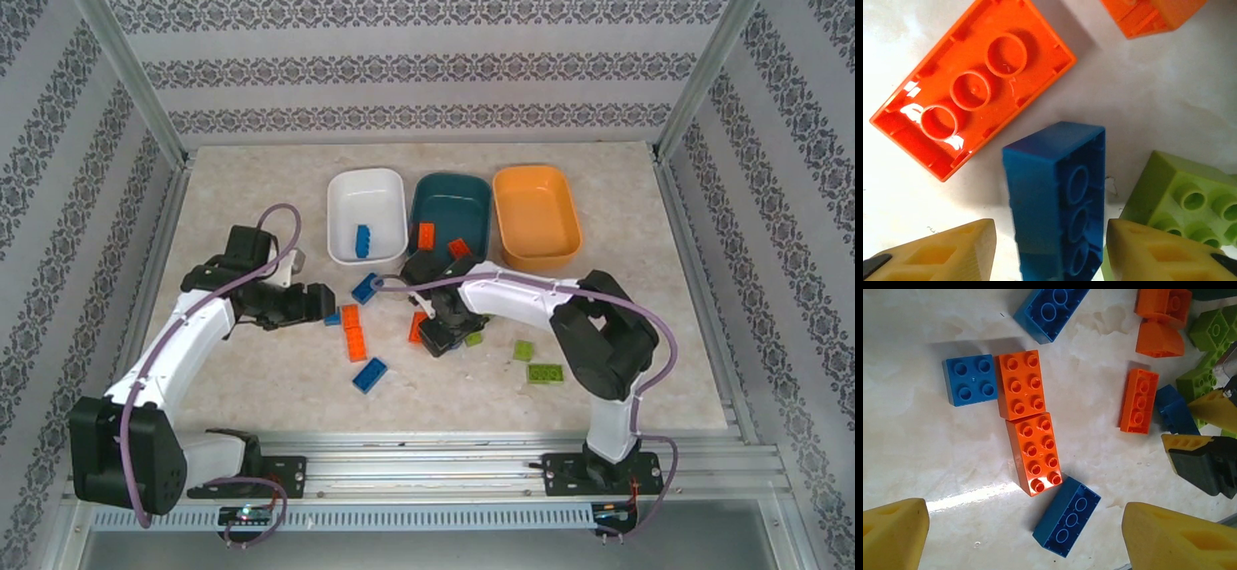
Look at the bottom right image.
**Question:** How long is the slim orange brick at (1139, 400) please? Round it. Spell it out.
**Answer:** Six centimetres

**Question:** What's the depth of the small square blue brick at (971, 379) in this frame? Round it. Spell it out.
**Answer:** Seventeen centimetres

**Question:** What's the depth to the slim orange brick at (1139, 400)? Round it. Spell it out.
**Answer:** Twenty-six centimetres

